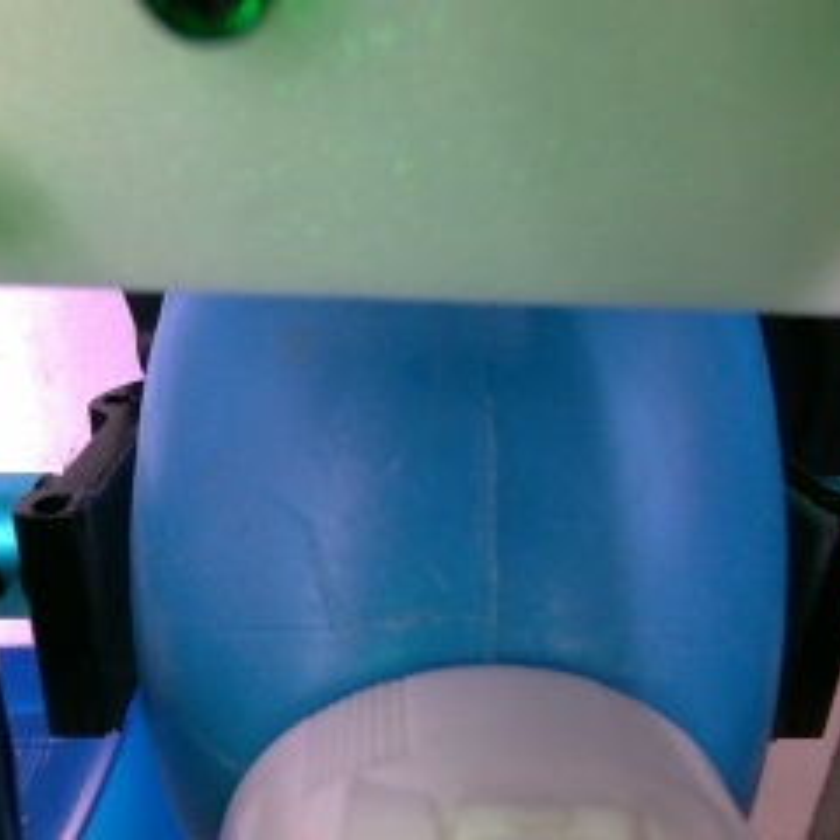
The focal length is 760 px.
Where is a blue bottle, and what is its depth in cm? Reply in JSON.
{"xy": [460, 484], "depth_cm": 6.4}
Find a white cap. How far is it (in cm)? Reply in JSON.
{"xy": [495, 750], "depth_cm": 5.4}
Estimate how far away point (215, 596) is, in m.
0.07
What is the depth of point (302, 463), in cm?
6.6
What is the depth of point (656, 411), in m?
0.07
